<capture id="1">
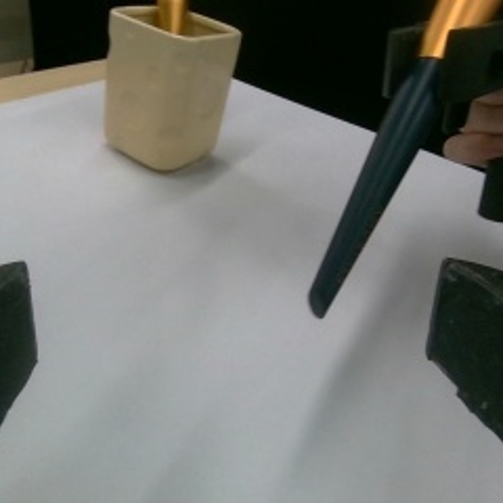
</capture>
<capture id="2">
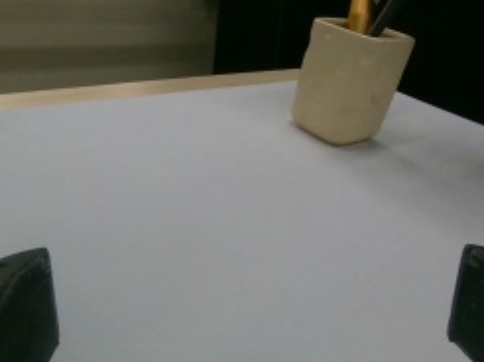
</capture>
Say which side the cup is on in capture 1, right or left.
Left
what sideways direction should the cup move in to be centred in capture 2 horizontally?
Left
